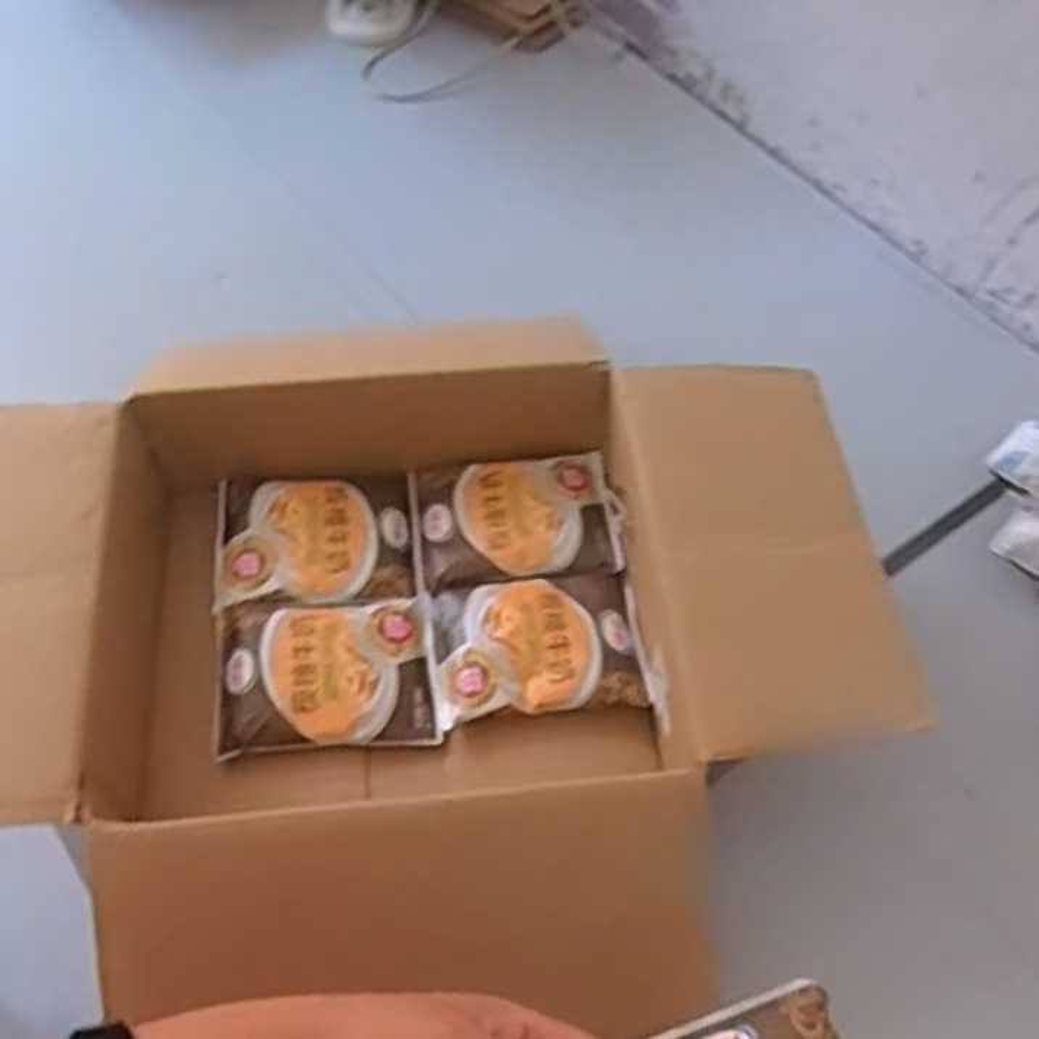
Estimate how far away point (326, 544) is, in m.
0.723
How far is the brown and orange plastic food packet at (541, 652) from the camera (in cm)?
68.5
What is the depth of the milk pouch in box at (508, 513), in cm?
73.8
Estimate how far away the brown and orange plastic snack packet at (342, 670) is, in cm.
67.7
